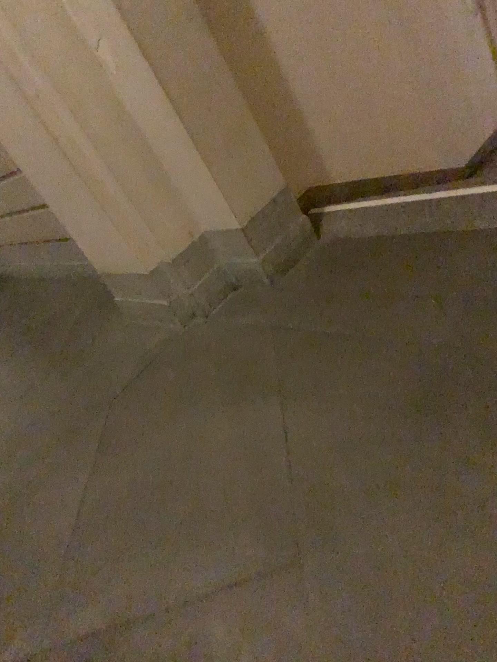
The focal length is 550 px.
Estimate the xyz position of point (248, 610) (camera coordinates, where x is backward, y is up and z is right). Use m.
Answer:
(-1.33, -0.69, 0.00)

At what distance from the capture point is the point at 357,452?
156 cm

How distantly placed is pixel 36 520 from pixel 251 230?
151 centimetres

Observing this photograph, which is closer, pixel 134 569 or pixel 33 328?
pixel 134 569

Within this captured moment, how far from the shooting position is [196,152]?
236 cm

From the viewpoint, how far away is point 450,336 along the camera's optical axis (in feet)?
5.76

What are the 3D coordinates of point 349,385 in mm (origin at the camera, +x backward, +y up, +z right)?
(-1808, -202, 337)

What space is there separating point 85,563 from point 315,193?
90.8 inches

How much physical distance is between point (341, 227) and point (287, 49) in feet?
3.59

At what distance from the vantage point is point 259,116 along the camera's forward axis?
116 inches

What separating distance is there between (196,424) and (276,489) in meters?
0.54

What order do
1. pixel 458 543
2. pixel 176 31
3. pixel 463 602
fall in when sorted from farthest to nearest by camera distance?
1. pixel 176 31
2. pixel 458 543
3. pixel 463 602

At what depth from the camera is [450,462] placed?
4.53ft

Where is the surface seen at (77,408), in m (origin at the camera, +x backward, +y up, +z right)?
(-2.66, -0.41, -0.82)

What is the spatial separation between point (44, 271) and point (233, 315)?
285cm

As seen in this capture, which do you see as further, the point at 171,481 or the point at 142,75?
the point at 142,75

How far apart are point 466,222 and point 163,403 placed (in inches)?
58.5

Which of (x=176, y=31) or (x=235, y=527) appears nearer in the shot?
(x=235, y=527)

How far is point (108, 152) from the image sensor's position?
7.86 ft

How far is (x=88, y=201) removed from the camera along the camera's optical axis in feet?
8.37

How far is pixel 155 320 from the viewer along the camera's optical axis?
3.04 meters

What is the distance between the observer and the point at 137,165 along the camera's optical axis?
8.14 ft

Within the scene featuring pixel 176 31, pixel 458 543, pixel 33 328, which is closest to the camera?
pixel 458 543
